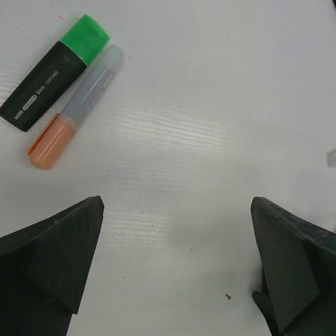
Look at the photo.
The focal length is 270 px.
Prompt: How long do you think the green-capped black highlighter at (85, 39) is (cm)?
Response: about 10.3 centimetres

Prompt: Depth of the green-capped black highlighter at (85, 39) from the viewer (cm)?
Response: about 21.7 centimetres

